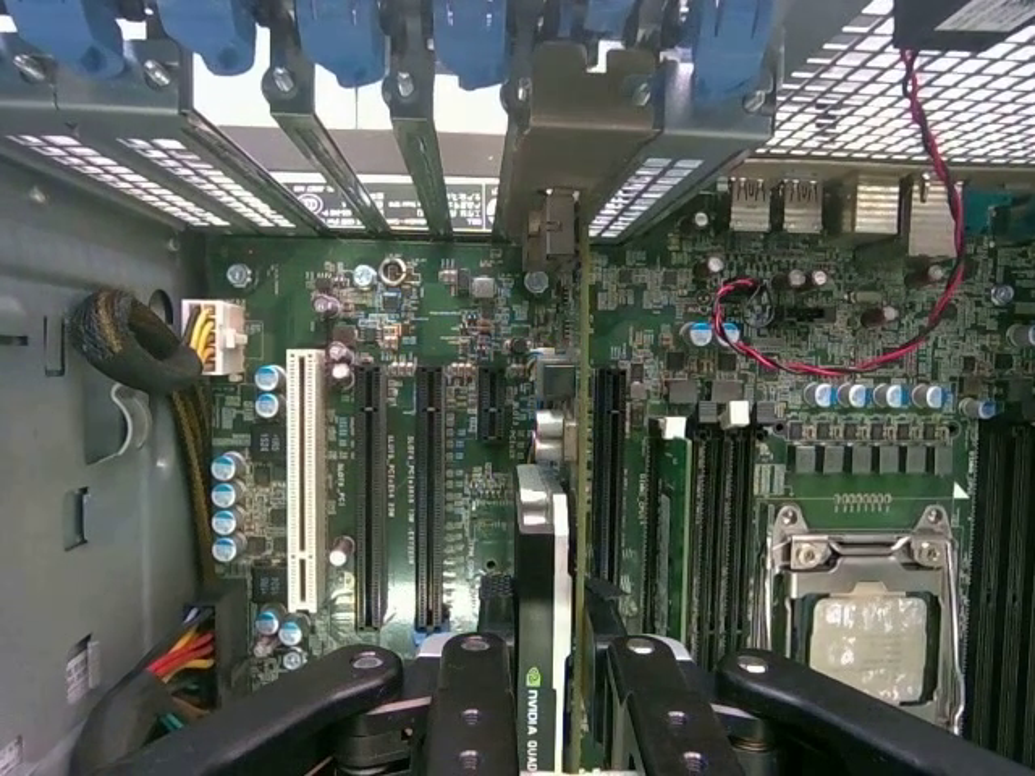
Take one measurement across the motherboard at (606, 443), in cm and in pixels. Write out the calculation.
Physical span ≈ 28.6 cm
Edges: (213, 418), (1013, 470)
Span in pixels = √((1013 - 213)² + (470 - 418)²) = 802 px
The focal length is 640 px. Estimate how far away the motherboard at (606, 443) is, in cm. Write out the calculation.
Depth = focal length × physical span / span in pixels = 640 × 28.6 / 802 = 22.8 cm
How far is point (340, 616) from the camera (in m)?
0.218
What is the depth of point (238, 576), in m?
0.216
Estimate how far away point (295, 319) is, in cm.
21.5
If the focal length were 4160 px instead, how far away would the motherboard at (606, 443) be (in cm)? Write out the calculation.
Depth = focal length × physical span / span in pixels = 4160 × 28.6 / 802 = 148.3 cm
